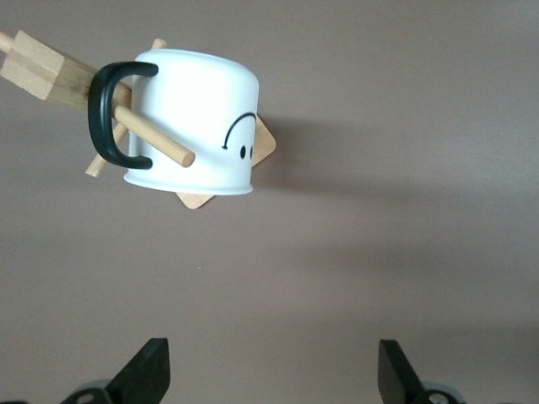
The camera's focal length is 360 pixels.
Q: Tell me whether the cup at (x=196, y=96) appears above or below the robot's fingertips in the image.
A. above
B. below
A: A. above
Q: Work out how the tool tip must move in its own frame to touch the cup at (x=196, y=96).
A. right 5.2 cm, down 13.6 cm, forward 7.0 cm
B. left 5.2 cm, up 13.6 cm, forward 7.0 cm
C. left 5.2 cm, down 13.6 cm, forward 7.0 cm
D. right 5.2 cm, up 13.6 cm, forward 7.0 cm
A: B. left 5.2 cm, up 13.6 cm, forward 7.0 cm
